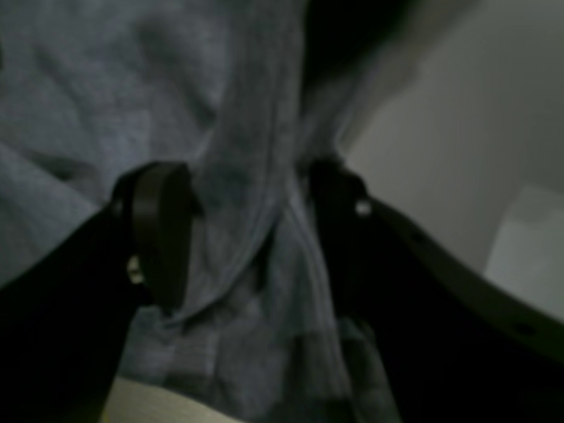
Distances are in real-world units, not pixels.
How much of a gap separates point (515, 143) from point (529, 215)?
0.02 metres

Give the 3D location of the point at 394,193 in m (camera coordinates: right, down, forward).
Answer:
(0.036, -0.006, 0.112)

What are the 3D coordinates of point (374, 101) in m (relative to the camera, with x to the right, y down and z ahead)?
(0.026, -0.032, 0.099)

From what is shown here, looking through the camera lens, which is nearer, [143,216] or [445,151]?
[143,216]

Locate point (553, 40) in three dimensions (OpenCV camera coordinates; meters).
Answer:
(0.072, -0.045, 0.094)

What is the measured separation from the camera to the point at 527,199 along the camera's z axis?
104 millimetres

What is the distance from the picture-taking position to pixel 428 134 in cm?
10.6

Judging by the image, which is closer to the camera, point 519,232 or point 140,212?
point 140,212

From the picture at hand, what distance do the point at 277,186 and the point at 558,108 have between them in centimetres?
7.9

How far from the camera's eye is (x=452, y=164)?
4.20 inches

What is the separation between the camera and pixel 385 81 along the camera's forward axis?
0.10 m

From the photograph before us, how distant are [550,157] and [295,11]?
0.273 feet

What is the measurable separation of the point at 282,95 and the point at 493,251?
3.19 inches

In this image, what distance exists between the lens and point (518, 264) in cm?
10.8

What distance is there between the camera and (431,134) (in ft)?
0.35

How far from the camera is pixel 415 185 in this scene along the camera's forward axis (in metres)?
0.11

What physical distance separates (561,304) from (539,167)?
43mm

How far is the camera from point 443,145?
106 millimetres

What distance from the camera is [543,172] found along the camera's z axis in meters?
0.10

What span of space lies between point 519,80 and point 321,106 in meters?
0.05
